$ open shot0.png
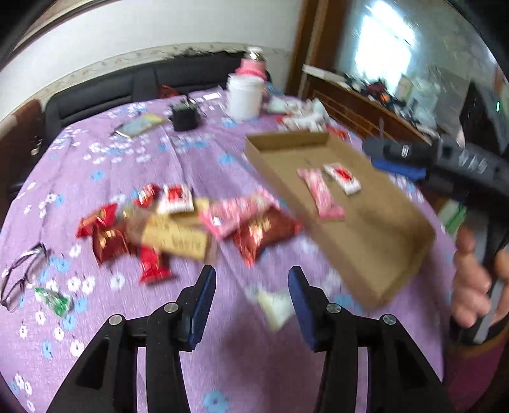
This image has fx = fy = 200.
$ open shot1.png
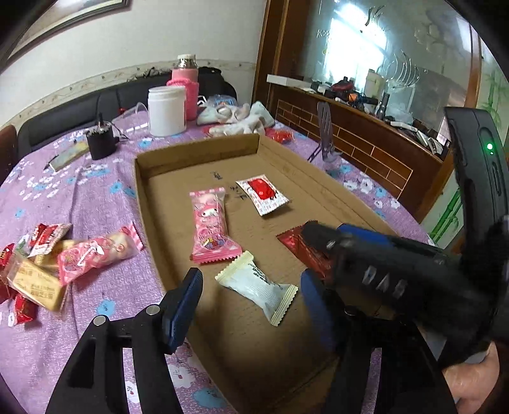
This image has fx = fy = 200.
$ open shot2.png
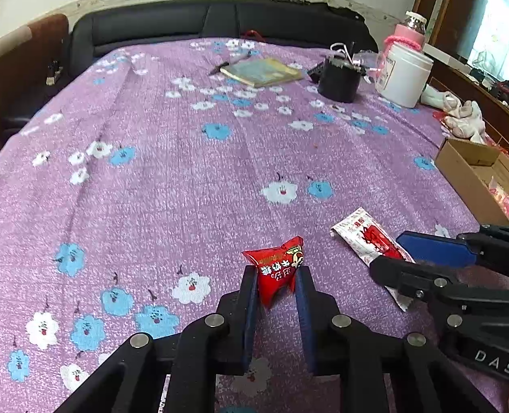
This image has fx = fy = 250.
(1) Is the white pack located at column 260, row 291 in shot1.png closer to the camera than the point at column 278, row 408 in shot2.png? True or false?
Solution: False
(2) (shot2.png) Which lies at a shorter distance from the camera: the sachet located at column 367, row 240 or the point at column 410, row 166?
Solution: sachet located at column 367, row 240
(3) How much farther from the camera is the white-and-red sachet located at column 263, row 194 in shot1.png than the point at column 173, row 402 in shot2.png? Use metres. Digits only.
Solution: 0.17
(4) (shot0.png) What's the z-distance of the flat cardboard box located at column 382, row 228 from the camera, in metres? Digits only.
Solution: 0.25
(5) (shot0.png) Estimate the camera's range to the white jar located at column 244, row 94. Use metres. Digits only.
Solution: 0.38
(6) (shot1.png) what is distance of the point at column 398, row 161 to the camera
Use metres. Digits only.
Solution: 0.62
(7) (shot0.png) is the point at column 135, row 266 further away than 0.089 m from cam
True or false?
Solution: True
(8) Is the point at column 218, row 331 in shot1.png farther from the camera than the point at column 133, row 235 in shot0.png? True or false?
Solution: False
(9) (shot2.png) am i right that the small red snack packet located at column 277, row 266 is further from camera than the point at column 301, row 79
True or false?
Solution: False
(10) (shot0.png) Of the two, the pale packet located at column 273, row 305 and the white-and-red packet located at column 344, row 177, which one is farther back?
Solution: white-and-red packet
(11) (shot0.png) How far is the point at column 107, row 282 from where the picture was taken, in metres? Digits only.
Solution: 0.15
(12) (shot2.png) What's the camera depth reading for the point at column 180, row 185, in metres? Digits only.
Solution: 0.17
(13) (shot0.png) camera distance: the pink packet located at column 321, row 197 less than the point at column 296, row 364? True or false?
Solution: False
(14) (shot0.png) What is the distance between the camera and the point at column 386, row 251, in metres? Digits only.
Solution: 0.22
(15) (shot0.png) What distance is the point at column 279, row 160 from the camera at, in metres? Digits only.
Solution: 0.32
